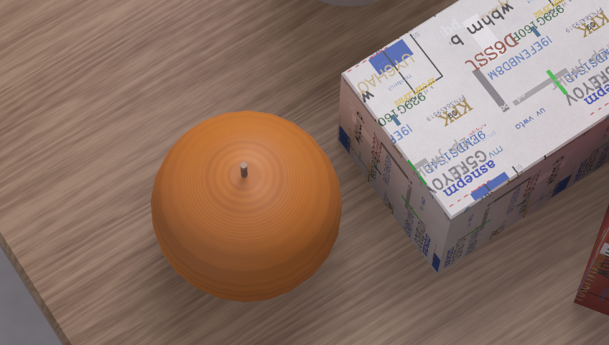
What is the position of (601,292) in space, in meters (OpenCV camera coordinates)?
(0.115, 0.047, 0.675)

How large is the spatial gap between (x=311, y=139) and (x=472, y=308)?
0.320 ft

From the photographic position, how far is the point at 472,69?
0.66 metres

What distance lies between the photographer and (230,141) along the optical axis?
0.65 metres

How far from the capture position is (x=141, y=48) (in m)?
0.74

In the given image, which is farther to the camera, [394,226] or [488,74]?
[394,226]

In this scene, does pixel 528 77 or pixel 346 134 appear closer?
pixel 528 77

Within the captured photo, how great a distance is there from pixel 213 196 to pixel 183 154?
0.93 inches

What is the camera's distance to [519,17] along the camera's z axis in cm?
66.8

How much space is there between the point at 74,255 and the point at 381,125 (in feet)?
0.47

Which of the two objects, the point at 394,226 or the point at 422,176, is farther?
the point at 394,226

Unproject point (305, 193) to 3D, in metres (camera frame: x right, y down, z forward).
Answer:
(0.000, 0.008, 0.648)

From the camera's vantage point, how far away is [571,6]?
670mm

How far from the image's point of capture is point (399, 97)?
65.6 centimetres

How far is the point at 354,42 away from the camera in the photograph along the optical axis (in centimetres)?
73.9

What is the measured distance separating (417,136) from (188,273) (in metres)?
0.10

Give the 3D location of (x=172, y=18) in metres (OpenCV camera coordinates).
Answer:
(-0.056, -0.066, 0.742)

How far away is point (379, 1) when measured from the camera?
746 mm

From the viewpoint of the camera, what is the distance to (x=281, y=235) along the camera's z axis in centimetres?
64.4

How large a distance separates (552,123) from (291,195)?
10.1 centimetres

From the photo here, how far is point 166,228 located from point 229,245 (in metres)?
0.03
